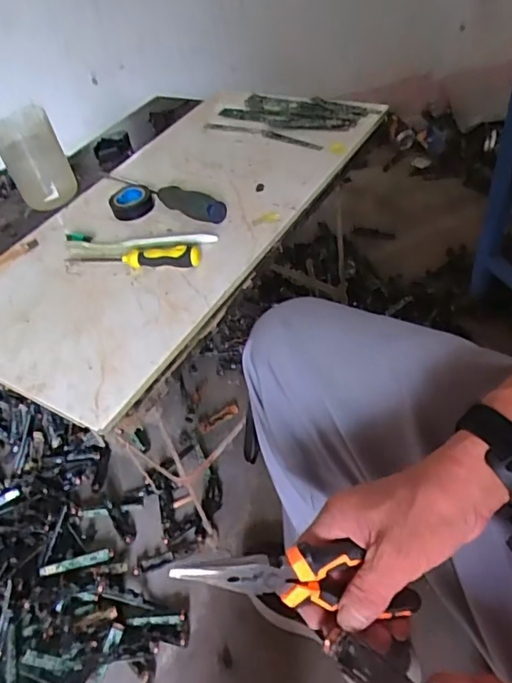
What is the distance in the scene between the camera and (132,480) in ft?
2.908

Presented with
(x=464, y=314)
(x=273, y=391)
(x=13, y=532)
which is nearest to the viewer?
(x=273, y=391)

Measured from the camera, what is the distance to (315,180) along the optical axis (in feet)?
1.991

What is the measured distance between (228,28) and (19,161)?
74.3cm

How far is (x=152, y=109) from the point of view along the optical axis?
2.636 feet

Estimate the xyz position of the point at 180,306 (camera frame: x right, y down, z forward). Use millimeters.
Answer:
(-73, -34, 510)

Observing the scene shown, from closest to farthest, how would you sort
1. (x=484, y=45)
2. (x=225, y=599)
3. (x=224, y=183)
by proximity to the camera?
1. (x=224, y=183)
2. (x=225, y=599)
3. (x=484, y=45)

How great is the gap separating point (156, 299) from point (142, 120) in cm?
38.9

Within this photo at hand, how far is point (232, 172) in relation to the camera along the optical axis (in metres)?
0.665

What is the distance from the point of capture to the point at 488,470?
12.11 inches

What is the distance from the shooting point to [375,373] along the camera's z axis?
0.411 meters

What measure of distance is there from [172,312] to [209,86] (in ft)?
3.516

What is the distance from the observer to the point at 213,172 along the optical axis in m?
0.665

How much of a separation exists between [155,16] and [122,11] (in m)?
0.082

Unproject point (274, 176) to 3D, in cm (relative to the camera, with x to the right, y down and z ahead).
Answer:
(2.1, -19.5, 62.7)

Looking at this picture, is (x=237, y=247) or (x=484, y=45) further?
(x=484, y=45)

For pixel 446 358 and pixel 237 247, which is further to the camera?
pixel 237 247

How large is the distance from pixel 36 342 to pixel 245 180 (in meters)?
0.303

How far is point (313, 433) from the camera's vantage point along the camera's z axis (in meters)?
0.438

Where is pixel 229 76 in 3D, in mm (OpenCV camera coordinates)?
(-66, -668, 1341)

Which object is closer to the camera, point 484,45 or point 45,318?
point 45,318

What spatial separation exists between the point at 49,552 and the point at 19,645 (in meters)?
0.139

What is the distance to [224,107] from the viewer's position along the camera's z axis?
0.750 m
